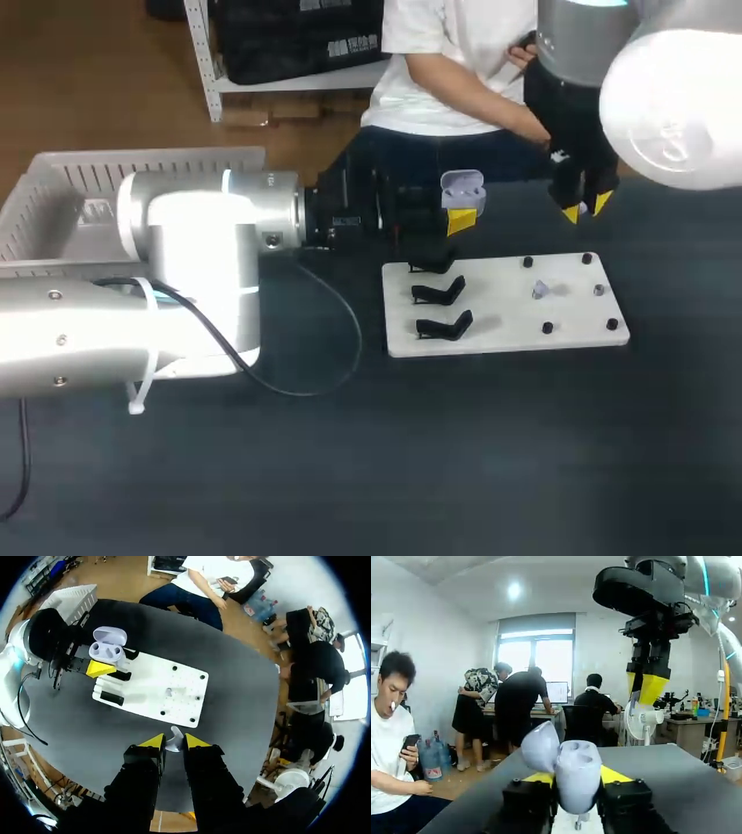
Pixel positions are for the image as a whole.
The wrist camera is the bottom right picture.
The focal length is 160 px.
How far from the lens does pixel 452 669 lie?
239.9 centimetres

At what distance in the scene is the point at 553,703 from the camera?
2.547m

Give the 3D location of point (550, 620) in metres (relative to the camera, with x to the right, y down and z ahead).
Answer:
(-0.153, -1.460, 2.994)

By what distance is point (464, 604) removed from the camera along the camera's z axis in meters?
2.309

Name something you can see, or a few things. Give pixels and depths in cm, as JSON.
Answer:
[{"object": "open case", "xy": [567, 767], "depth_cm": 8.7}]

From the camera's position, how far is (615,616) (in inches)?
107.74

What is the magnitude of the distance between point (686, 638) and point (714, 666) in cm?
88.1

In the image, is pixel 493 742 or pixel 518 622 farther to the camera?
pixel 518 622

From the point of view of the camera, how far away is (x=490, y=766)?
1.966 m

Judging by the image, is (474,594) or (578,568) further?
(474,594)

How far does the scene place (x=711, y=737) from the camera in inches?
43.84

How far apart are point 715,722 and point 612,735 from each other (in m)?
1.372

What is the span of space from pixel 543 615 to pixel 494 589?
1.189m

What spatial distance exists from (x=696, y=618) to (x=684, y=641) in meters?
3.408

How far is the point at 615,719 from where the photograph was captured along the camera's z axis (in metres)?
2.201

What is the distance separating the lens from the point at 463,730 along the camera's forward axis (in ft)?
5.610

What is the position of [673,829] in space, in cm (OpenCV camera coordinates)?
(18.1, 21.8, 14.3)

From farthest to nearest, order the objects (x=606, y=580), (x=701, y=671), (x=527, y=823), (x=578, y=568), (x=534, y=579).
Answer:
(x=701, y=671), (x=534, y=579), (x=578, y=568), (x=606, y=580), (x=527, y=823)
